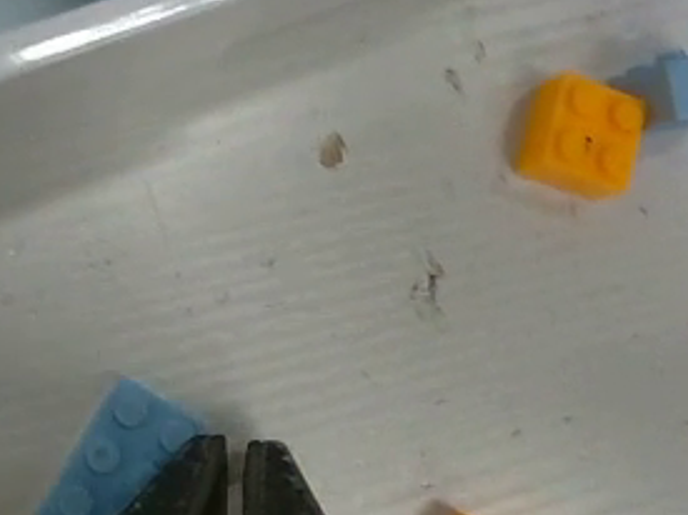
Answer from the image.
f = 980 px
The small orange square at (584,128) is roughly 19 mm across.
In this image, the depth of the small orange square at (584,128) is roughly 158 mm.
